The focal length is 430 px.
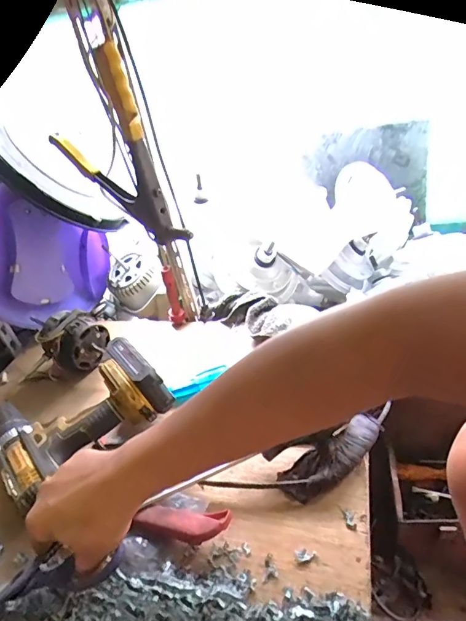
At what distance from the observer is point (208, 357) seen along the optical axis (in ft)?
2.391

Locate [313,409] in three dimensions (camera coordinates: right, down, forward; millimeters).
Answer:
(56, 68, 294)

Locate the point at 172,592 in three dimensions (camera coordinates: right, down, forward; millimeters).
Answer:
(-55, 256, 388)

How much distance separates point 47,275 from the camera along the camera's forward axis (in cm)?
79.6

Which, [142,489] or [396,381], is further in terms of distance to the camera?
[142,489]

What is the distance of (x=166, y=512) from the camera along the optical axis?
1.477 ft

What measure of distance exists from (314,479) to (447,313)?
0.282m

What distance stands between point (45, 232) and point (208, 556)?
0.627m

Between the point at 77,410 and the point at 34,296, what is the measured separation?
0.839ft

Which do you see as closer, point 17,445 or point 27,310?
point 17,445

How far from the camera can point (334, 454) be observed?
0.473 m

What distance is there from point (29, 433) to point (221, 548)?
282 mm

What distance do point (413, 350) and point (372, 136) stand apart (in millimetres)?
729

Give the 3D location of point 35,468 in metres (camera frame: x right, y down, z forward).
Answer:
(-0.227, 0.181, 0.492)

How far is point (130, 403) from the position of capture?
0.525m

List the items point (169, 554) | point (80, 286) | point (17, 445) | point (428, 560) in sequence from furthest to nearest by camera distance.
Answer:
point (80, 286)
point (428, 560)
point (17, 445)
point (169, 554)

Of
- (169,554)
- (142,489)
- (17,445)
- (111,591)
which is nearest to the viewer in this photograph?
(142,489)

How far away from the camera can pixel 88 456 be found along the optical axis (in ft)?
1.200

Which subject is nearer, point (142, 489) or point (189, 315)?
point (142, 489)

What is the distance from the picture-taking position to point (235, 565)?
421mm

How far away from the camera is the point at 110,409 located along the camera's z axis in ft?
1.767

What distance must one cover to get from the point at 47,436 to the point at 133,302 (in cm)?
34.3

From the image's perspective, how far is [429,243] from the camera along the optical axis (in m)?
0.818
